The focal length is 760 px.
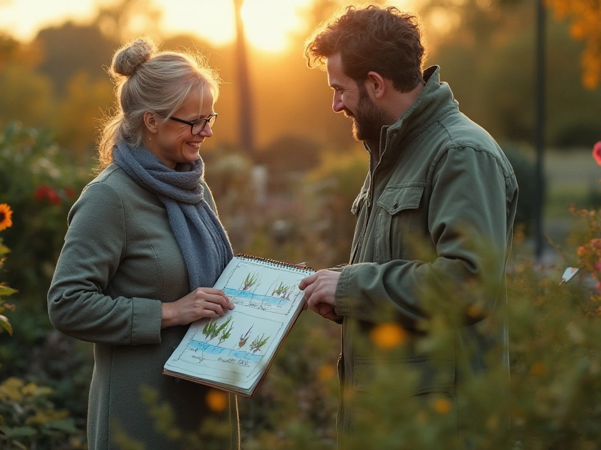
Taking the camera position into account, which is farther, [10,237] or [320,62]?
[10,237]

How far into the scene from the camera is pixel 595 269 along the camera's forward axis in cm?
325

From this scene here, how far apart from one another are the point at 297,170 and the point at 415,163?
18624mm

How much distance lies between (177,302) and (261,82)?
43.0 meters

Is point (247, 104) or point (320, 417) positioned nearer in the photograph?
point (320, 417)

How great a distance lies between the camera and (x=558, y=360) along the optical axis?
1448 mm

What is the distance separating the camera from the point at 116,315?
2.60 m

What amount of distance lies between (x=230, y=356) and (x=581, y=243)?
2.03m

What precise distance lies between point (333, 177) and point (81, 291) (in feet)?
24.0

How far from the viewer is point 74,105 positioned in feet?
106

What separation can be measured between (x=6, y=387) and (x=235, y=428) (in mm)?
1564

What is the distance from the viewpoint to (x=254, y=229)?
911 cm

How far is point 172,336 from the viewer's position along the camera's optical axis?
2.77 metres

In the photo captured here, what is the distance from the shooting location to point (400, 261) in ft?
7.90

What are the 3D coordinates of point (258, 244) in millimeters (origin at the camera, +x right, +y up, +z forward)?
(-375, -169, 6716)

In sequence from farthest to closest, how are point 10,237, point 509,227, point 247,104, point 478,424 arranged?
point 247,104
point 10,237
point 509,227
point 478,424

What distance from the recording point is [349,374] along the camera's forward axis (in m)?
2.64

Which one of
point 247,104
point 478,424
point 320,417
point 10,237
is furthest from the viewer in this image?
point 247,104

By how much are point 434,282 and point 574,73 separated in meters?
39.3

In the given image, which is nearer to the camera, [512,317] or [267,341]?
[512,317]

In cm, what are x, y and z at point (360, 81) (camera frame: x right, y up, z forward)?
(21, 50, 263)

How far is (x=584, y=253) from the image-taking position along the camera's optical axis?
3370mm

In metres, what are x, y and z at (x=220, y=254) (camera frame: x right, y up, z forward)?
(-0.32, -0.12, 3.00)
